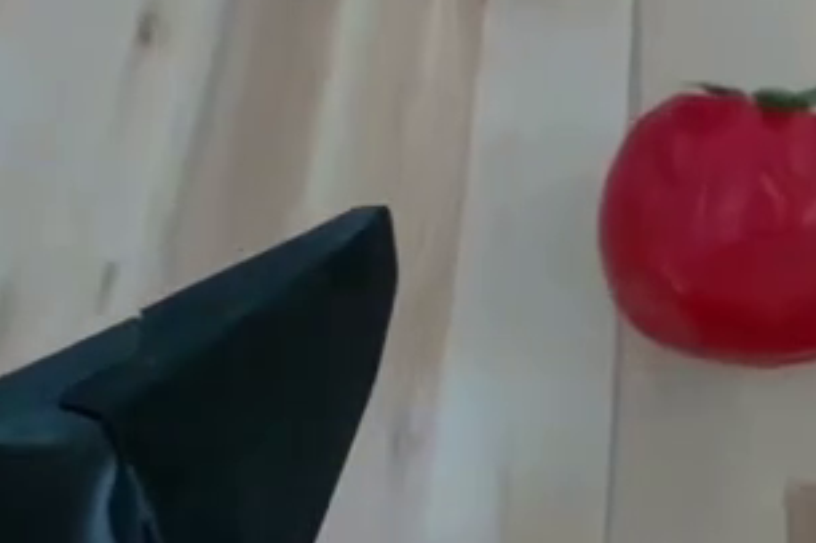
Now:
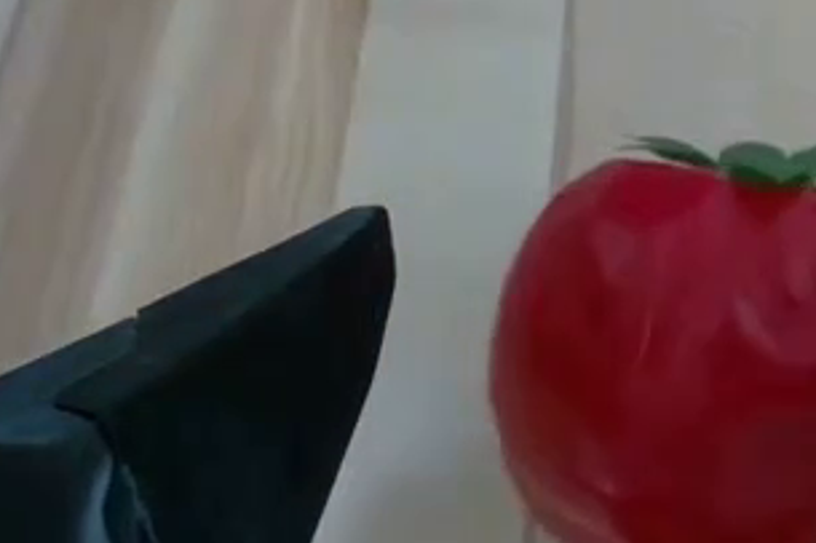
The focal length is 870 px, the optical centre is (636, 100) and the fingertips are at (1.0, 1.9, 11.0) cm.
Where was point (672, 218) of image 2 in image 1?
[717, 131]
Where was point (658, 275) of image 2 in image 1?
[711, 164]
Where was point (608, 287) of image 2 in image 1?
[677, 173]
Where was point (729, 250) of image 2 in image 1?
[757, 149]
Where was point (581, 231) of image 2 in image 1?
[658, 138]
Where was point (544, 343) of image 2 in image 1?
[636, 206]
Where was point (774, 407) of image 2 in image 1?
[785, 245]
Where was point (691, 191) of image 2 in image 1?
[730, 113]
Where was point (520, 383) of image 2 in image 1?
[620, 235]
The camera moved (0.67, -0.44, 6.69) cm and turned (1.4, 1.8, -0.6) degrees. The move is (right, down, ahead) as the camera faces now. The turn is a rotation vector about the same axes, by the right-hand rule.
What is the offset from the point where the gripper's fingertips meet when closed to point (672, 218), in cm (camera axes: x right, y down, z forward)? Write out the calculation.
In image 1: (717, 131)
Lens distortion: small
Corrected for the turn = (717, 131) rotated by (-1.4, -1.8, 0.6) degrees = (689, 153)
Shift in y = 153 - 218 = -65 px
Pixels from centre = 153 - 100 = 53 px
Depth = (focal length × move down - pixels from centre × move ahead) / shift = (870 × (-0.44) - 53 × 6.69) / (-65) = (-382.8 - 354.57) / (-65) = -737.37 / (-65) = 11.3 cm
Right of the camera = (x - centre x) × depth / focal length = (672 - 636) × 11.3 / 870 = 0.5 cm
Down from the camera = (y - centre y) × depth / focal length = (218 - 100) × 11.3 / 870 = 1.5 cm
Offset = (right, down, depth) - fingertips = (0.5, 1.5, 11.3) - (1.0, 1.9, 11.0) = (-0.5, -0.4, 0.3) cm
Between the fingers? maybe
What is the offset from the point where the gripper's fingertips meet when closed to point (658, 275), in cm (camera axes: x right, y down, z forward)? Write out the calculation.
In image 1: (711, 164)
Lens distortion: small
Corrected for the turn = (711, 164) rotated by (-1.4, -1.8, 0.6) degrees = (683, 186)
Shift in y = 186 - 275 = -89 px
Pixels from centre = 186 - 100 = 86 px
Depth = (focal length × move down - pixels from centre × move ahead) / shift = (870 × (-0.44) - 86 × 6.69) / (-89) = (-382.8 - 575.34) / (-89) = -958.14 / (-89) = 10.8 cm
Right of the camera = (x - centre x) × depth / focal length = (658 - 636) × 10.8 / 870 = 0.3 cm
Down from the camera = (y - centre y) × depth / focal length = (275 - 100) × 10.8 / 870 = 2.2 cm
Offset = (right, down, depth) - fingertips = (0.3, 2.2, 10.8) - (1.0, 1.9, 11.0) = (-0.7, 0.3, -0.2) cm
Between the fingers? yes
